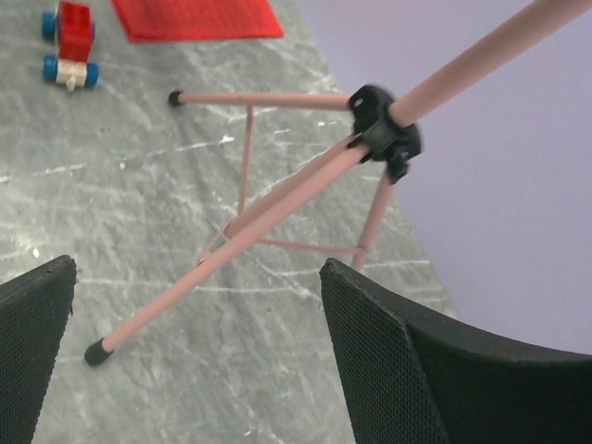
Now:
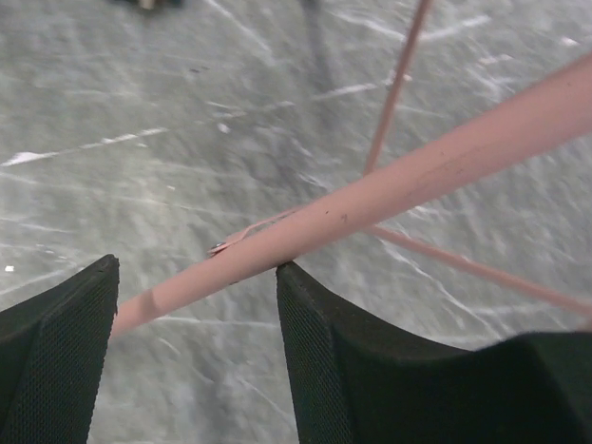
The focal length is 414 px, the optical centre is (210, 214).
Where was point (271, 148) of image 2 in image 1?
[152, 178]
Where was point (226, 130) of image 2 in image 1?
[124, 167]
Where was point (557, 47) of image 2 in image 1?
[315, 126]
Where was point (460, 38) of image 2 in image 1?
[262, 118]
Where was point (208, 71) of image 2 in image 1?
[111, 131]
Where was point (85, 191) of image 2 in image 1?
[33, 202]
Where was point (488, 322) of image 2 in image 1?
[285, 280]
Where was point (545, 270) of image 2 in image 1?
[315, 250]
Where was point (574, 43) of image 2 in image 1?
[324, 124]
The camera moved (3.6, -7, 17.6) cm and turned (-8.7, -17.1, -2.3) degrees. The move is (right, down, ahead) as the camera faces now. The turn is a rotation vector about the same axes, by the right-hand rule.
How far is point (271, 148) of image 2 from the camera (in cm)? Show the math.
Same point in image 1: (152, 178)
Lens distortion: small
With the camera's turn undone = (152, 178) rotated by (8.7, 17.1, 2.3) degrees = (280, 113)
Shift in y = 113 - 148 = -35 px
Pixels from centre = 113 - 214 = -101 px
Depth = (focal length * move down - pixels from centre * move ahead) / shift = (414 * (-7) - (-101) * 17.6) / (-35) = (-2898 - (-1777.6)) / (-35) = -1120.4 / (-35) = 32.0 cm
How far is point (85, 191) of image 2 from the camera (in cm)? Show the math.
Same point in image 1: (33, 202)
Lens distortion: small
With the camera's turn undone = (33, 202) rotated by (8.7, 17.1, 2.3) degrees = (166, 137)
Shift in x = 166 - 85 = 81 px
Pixels from centre = 166 - 210 = -44 px
Depth = (focal length * move right - pixels from centre * move ahead) / shift = (414 * 3.6 - (-44) * 17.6) / 81 = (1490.4 - (-774.4)) / 81 = 2264.8 / 81 = 28.0 cm
